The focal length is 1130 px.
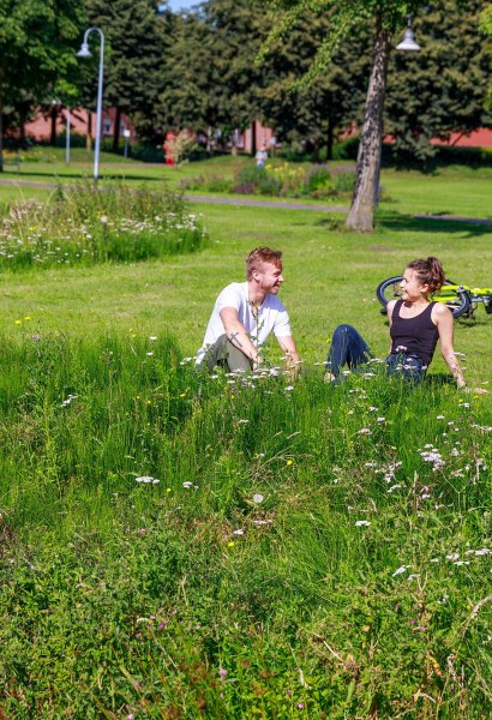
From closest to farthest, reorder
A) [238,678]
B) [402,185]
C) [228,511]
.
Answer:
1. [238,678]
2. [228,511]
3. [402,185]

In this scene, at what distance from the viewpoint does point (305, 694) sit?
351cm

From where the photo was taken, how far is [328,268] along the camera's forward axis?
674 inches

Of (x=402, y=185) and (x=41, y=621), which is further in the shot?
(x=402, y=185)

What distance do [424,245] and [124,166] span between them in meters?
47.8

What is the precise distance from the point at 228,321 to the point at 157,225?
35.1 ft

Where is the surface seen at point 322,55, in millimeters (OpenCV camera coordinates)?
(1399, -5584, 20750)

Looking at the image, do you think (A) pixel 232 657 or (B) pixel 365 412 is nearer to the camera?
(A) pixel 232 657

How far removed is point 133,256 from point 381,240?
662cm

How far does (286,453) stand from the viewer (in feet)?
19.3

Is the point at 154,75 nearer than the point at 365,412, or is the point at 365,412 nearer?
the point at 365,412

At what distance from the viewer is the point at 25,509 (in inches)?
209

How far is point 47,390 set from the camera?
641 centimetres

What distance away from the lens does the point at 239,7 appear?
238 ft

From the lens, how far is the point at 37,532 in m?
5.08

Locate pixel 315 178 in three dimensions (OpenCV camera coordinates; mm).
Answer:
(2302, -6066, 37719)

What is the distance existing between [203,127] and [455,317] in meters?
67.8

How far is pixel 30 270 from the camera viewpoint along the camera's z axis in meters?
15.2

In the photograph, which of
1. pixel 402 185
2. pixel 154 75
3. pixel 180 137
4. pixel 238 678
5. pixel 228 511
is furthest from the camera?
pixel 154 75

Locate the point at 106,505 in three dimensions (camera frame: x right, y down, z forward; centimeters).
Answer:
(-67, 69, 538)

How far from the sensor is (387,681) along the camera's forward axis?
12.1 ft

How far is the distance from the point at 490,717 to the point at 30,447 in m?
3.14

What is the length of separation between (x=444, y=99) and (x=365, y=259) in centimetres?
5174
